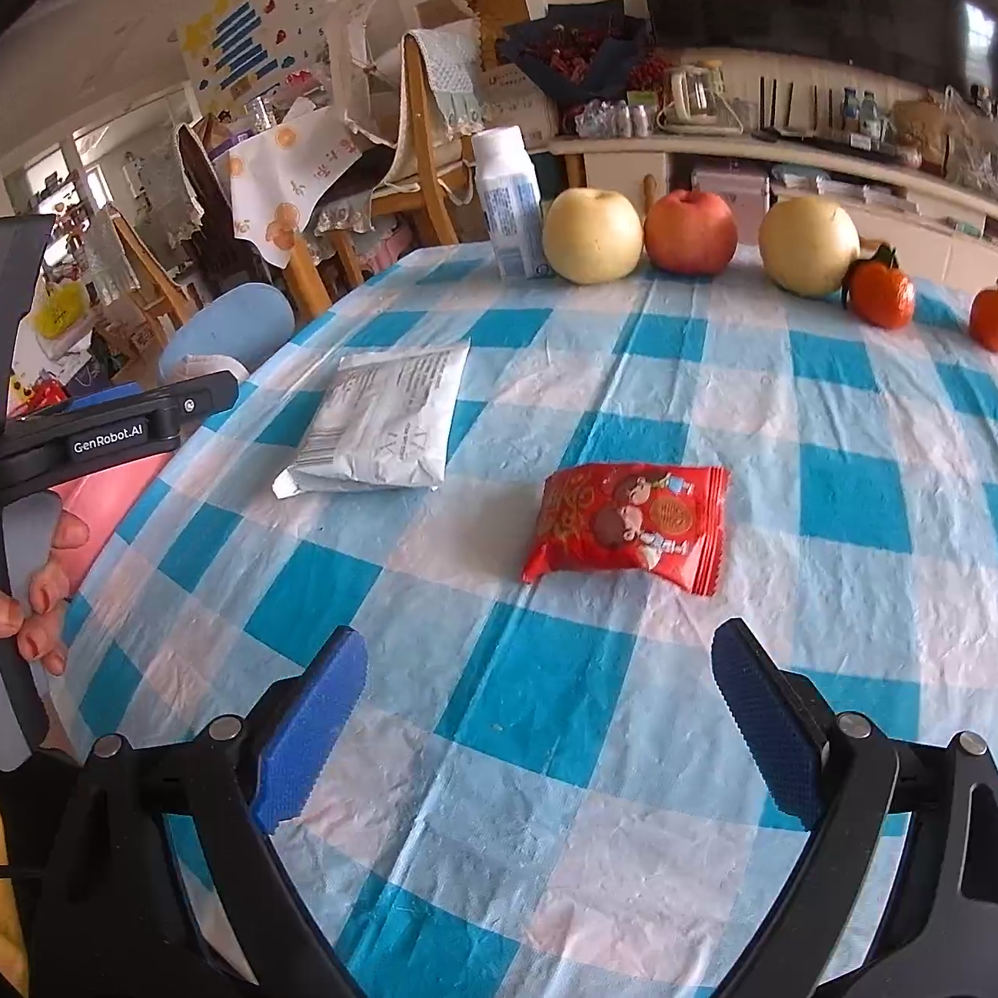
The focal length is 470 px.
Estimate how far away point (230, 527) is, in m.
0.233
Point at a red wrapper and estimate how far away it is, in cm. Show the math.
Pixel: (607, 517)
Edge pixels: (538, 518), (723, 532)
Apparent span = sqrt((723 - 538)^2 + (532 - 518)^2) = 186 px
True span ≈ 6.9 cm
Distance from the camera = focal length * true span / apparent span = 470 * 6.9 / 186 = 17.4 cm
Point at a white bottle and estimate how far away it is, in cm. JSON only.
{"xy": [508, 191], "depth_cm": 30.8}
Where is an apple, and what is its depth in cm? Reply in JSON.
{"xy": [688, 229], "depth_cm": 29.3}
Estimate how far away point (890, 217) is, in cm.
82.9
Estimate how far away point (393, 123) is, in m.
0.969
